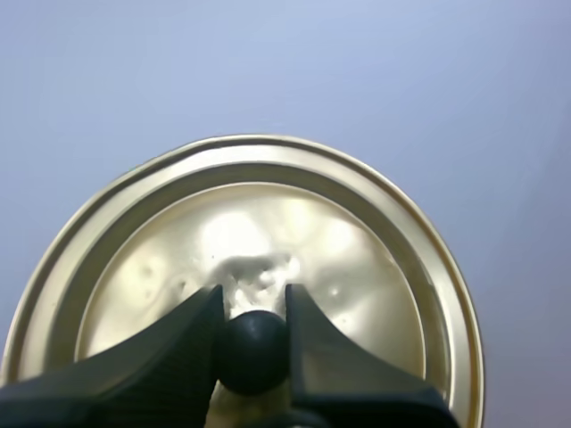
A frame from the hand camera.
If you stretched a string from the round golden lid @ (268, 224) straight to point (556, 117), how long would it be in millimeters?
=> 434 mm
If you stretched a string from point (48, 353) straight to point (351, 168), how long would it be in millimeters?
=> 137 mm
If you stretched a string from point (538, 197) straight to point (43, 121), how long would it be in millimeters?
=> 546 mm
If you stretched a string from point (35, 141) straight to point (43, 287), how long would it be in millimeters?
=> 260 mm
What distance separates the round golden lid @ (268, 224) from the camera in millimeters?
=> 148 mm
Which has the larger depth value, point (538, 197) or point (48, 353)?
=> Point (538, 197)
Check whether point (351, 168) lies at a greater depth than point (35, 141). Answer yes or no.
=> No
